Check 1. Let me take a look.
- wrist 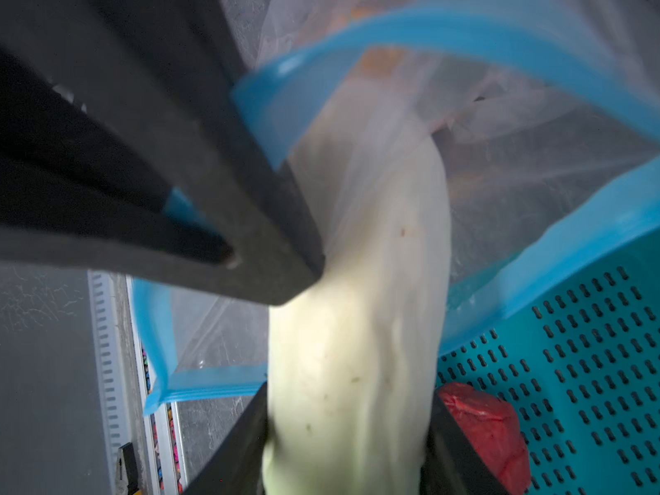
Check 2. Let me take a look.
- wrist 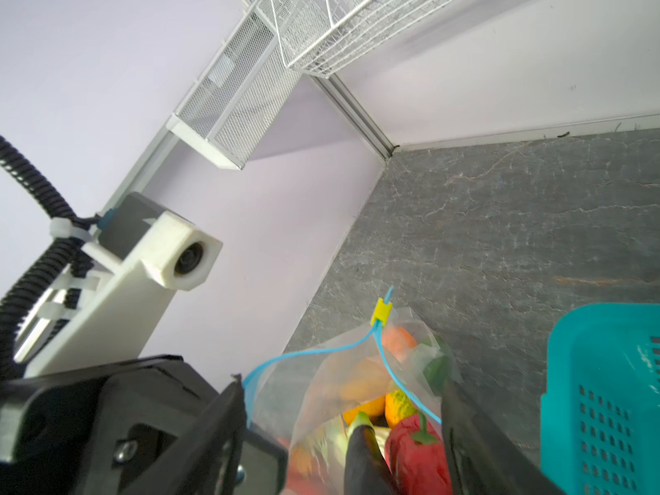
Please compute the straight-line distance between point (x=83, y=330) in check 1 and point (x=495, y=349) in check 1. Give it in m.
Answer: Around 0.520 meters
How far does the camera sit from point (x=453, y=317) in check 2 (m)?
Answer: Around 0.368 meters
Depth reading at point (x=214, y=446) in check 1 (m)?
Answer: Around 0.330 meters
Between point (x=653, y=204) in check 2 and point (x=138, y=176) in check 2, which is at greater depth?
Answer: Point (x=138, y=176) in check 2
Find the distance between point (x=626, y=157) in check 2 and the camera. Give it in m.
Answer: Around 0.301 meters
